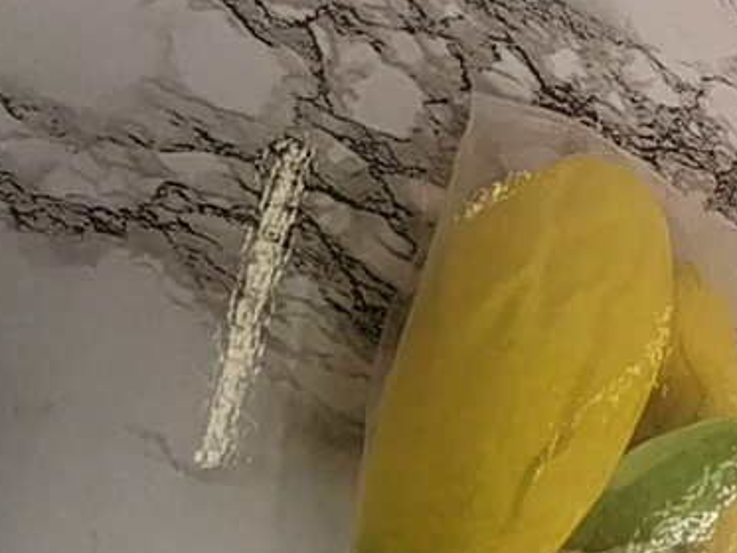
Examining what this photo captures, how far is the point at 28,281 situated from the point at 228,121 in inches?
2.43

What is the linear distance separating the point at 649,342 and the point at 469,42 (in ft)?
0.353

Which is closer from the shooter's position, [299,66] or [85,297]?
[85,297]

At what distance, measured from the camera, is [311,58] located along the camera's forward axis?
173 millimetres

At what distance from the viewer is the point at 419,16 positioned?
0.615 ft

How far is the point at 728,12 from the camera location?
24.9 centimetres

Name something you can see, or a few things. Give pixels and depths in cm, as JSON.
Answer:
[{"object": "green leaf", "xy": [666, 486], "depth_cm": 14.5}]

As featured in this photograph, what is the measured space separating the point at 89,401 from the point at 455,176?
113 mm

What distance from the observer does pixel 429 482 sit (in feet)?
0.410

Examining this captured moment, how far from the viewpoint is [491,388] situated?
12.6 centimetres

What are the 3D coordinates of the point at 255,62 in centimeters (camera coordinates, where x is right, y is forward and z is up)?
(-3.0, 16.8, 5.6)

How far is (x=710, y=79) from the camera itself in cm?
23.6

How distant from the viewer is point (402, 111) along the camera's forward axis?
182 millimetres

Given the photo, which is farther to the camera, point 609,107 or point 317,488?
point 609,107

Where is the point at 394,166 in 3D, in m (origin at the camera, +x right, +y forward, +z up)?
(0.007, 0.179, 0.030)

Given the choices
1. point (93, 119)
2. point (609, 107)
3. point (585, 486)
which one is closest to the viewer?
point (585, 486)

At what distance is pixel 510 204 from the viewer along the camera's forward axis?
5.63 inches

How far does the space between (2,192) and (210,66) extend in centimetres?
6.0
